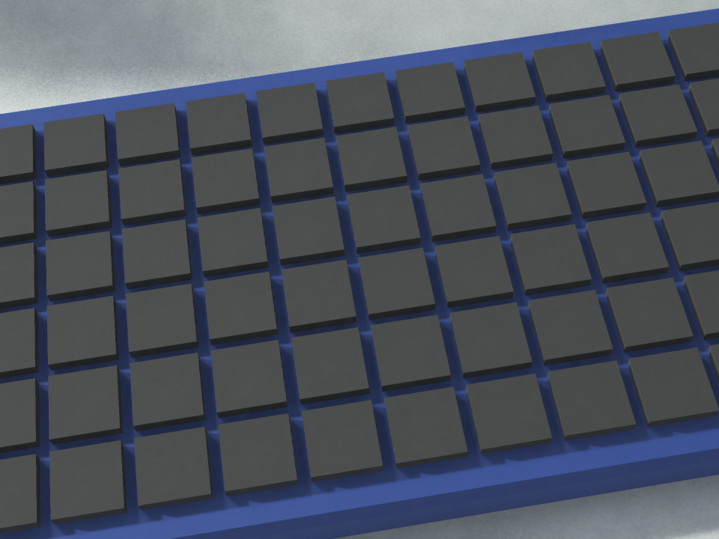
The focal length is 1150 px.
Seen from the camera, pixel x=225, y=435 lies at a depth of ten inches.
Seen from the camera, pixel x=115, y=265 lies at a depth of eleven inches.
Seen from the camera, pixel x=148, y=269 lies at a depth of eleven inches.
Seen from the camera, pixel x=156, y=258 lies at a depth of eleven inches.
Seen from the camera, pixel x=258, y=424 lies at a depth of ten inches.
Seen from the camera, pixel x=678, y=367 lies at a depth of ten inches.
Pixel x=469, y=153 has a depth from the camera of twelve inches.
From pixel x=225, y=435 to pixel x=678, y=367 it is four inches.
